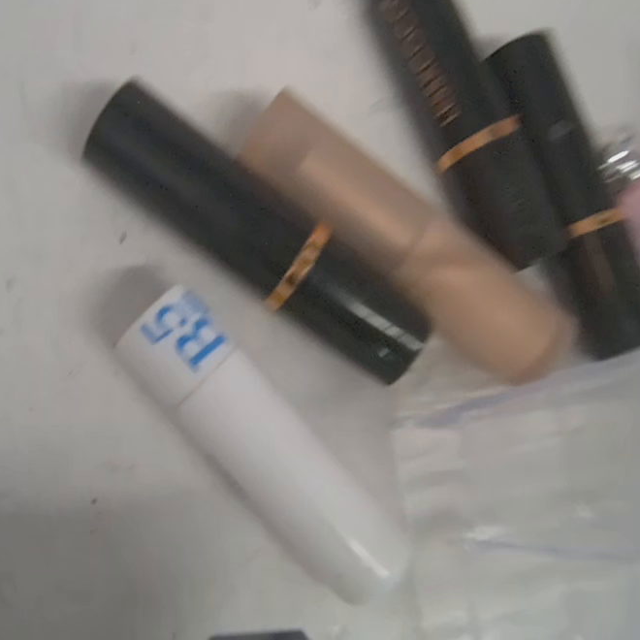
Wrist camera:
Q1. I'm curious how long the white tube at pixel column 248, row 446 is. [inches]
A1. It measures roughly 2.8 inches.

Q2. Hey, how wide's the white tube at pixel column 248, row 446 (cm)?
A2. The white tube at pixel column 248, row 446: about 1.9 centimeters.

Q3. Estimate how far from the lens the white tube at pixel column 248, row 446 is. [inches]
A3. The camera is 5.1 inches from the white tube at pixel column 248, row 446.

